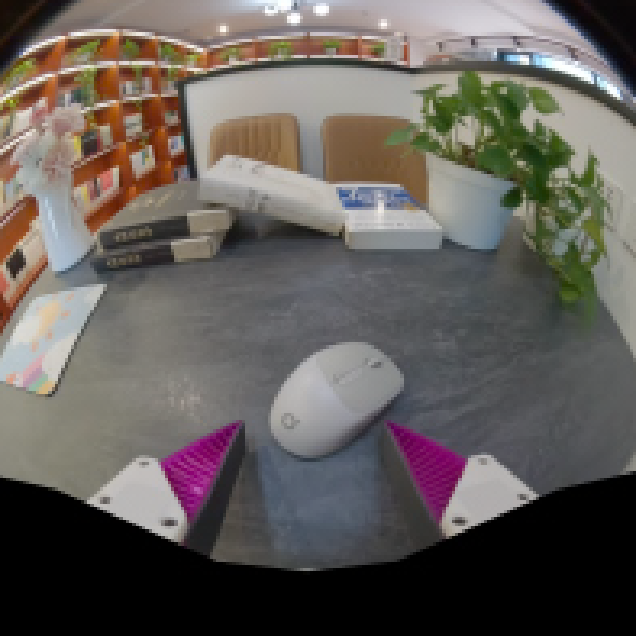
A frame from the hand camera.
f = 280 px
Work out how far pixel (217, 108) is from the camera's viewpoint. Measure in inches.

39.3 in

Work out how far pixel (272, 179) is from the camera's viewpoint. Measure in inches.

15.3 in

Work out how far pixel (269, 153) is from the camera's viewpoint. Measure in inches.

42.1 in

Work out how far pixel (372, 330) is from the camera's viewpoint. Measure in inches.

10.6 in

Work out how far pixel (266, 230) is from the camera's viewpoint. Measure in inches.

16.7 in

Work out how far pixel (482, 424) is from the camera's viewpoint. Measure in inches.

7.6 in

